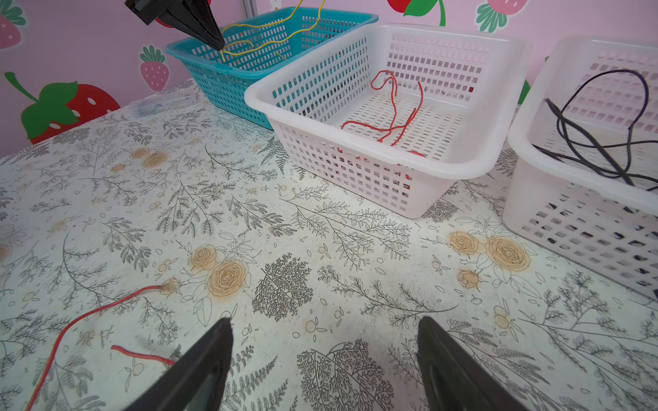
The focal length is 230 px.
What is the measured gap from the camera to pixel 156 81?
593 millimetres

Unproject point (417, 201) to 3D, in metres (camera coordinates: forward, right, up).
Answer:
(0.232, 0.094, -0.002)

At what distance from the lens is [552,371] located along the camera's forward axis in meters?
0.173

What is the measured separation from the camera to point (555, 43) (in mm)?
387

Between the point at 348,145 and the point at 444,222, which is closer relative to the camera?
the point at 348,145

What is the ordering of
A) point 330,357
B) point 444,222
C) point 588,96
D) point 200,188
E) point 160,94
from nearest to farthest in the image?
1. point 330,357
2. point 444,222
3. point 200,188
4. point 588,96
5. point 160,94

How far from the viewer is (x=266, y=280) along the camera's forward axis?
0.759 feet

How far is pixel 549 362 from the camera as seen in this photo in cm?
17.7

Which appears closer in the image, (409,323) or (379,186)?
(409,323)

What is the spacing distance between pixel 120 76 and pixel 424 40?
2.174 feet

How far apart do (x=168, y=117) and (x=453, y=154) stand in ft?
1.715

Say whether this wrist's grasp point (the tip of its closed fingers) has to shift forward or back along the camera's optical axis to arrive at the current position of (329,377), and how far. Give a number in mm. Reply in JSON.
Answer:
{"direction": "forward", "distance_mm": 84}

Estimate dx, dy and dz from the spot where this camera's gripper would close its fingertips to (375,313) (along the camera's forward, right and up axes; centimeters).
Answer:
(11.1, 4.6, -4.5)

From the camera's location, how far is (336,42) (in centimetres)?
37.1

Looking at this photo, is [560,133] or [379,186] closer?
[379,186]

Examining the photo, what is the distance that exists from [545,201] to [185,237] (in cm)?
35.9

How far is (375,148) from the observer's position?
188mm

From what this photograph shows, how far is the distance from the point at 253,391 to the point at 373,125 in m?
0.364

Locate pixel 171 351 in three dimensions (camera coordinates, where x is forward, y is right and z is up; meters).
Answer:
(0.195, -0.130, -0.121)

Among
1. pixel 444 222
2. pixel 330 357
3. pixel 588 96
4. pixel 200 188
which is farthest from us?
pixel 588 96

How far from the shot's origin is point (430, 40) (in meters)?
0.407

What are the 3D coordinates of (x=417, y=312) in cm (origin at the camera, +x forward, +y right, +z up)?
(20.5, 8.3, -9.4)

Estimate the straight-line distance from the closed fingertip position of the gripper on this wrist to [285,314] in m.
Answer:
0.129

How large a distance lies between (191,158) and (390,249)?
330 millimetres

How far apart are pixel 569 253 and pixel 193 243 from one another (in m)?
0.383

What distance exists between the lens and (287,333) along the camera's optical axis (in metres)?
0.200

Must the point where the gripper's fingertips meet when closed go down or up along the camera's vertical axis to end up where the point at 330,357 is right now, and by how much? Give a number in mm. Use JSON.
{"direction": "down", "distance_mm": 69}
